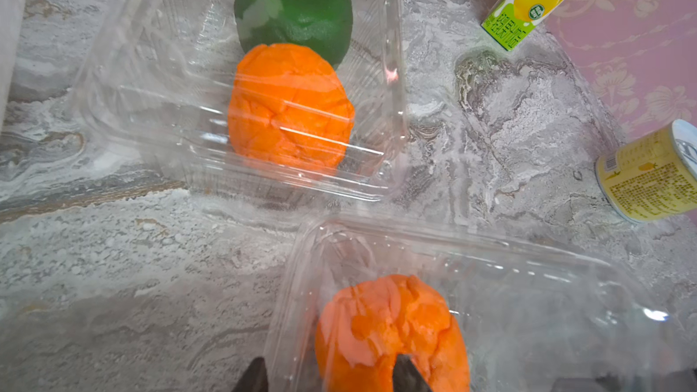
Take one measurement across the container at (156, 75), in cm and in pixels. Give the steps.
Actual size ≈ 22.3 cm
Edges: (80, 71), (402, 71)
Size in pixels = 402 - 80 = 322 px
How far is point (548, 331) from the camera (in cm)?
21.1
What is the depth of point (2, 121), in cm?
13.7
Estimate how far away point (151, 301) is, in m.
0.14
